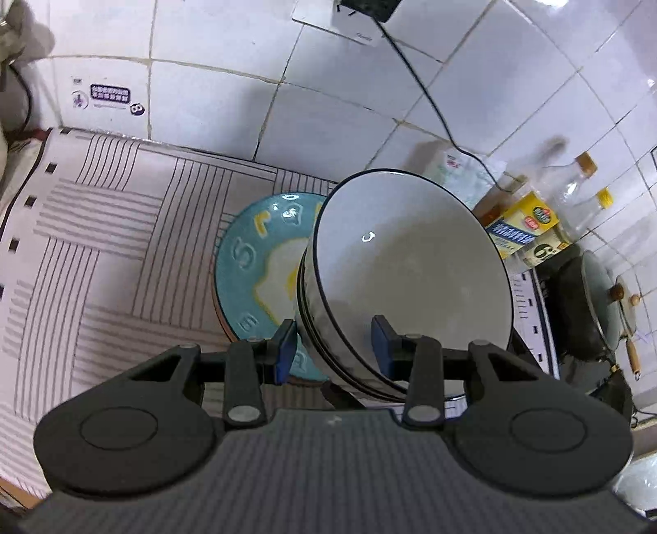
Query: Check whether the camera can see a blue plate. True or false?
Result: true
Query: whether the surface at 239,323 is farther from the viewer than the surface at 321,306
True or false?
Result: true
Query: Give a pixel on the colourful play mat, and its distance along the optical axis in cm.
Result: not in view
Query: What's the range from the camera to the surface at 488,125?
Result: around 31.9 cm
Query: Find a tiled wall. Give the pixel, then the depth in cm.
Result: 329,115, 33.4 cm
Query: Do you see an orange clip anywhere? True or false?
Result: false
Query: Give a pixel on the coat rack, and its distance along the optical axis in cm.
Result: not in the image
